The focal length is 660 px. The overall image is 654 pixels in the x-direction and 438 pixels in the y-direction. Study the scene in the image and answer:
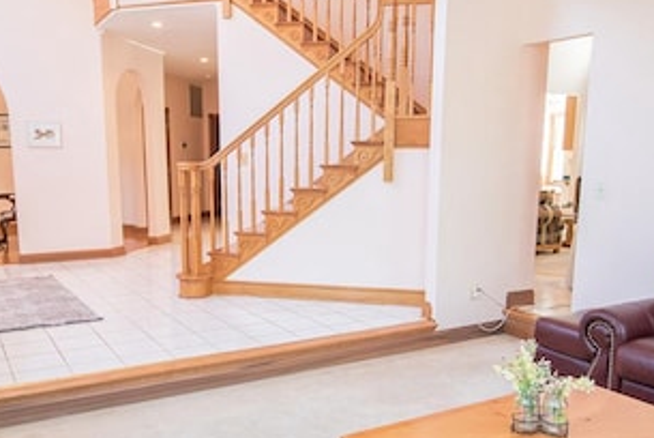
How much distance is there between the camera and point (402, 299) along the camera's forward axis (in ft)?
19.4

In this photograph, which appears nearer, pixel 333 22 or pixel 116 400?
pixel 116 400

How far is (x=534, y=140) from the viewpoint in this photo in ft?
17.7

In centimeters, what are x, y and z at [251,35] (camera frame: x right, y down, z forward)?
(-80, -189, 712)

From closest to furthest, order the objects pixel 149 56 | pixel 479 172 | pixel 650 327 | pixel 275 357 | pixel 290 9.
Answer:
pixel 650 327, pixel 275 357, pixel 479 172, pixel 290 9, pixel 149 56

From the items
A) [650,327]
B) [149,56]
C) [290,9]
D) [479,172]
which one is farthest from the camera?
[149,56]

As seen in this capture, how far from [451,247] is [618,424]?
107 inches

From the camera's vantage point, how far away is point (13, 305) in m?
5.64

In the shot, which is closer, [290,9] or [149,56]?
[290,9]

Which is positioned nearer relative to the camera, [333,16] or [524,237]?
[524,237]

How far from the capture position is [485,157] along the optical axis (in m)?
5.13

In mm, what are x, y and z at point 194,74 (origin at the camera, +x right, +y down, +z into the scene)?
(-2449, -2599, 12276)

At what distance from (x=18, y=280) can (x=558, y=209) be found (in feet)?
22.3

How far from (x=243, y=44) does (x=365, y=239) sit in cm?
263

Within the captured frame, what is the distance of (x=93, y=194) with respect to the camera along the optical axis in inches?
320

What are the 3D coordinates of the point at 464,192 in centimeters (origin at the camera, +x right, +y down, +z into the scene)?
(102, -18, 505)

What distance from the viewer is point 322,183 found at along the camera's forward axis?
20.1 ft

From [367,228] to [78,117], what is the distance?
4151mm

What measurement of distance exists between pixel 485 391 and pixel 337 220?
2.51 meters

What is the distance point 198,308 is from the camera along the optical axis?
18.7 ft

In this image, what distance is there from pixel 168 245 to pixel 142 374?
226 inches

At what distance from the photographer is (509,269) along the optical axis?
5407 mm

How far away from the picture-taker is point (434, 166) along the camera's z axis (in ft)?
16.4
